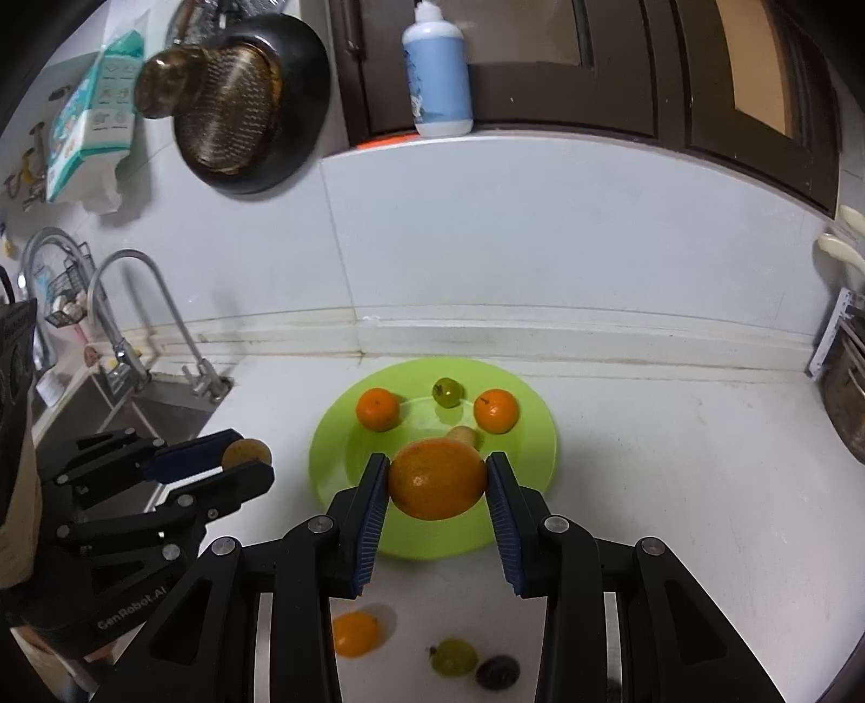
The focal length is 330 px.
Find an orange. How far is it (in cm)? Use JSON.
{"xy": [437, 477], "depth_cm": 10.3}
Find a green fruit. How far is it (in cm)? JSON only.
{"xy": [454, 657], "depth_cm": 14.3}
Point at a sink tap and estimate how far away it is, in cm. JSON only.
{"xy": [205, 382], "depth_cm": 38.5}
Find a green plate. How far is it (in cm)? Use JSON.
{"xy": [340, 450], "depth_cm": 29.0}
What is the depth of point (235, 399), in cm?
38.2
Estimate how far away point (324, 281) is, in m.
0.378
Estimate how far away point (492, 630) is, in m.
0.171
